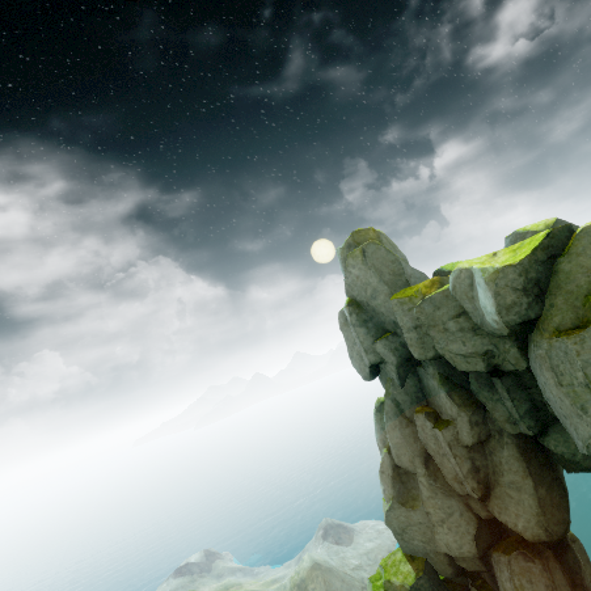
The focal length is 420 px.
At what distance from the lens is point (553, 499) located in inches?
508

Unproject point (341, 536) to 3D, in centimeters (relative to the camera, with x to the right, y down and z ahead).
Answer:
(655, 3294, 5629)

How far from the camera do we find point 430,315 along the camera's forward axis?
12585 millimetres

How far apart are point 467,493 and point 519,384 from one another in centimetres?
562

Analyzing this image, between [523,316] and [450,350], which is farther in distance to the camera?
[450,350]

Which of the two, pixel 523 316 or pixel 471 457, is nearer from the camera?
pixel 523 316

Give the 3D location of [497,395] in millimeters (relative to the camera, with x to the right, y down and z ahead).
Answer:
(6370, 3146, 12466)

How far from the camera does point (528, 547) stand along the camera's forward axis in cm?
1393

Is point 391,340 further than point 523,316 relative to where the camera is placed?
Yes

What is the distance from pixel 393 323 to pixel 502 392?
5.16 m

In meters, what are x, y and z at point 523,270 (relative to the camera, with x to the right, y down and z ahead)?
(5.54, -0.58, 9.57)

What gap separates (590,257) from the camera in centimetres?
930

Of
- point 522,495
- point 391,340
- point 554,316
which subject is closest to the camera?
point 554,316

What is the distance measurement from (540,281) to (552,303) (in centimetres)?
61

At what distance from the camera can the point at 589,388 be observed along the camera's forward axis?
8260 mm

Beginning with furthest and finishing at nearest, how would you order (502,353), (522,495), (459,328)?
(522,495) > (459,328) > (502,353)

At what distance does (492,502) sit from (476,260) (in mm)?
8918

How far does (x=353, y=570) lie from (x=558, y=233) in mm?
52240

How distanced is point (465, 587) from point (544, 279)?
49.7 ft

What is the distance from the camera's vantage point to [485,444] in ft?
45.4

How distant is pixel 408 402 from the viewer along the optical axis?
53.4 ft

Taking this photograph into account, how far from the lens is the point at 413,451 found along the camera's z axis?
16065 mm

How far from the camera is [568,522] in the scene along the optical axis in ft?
42.4
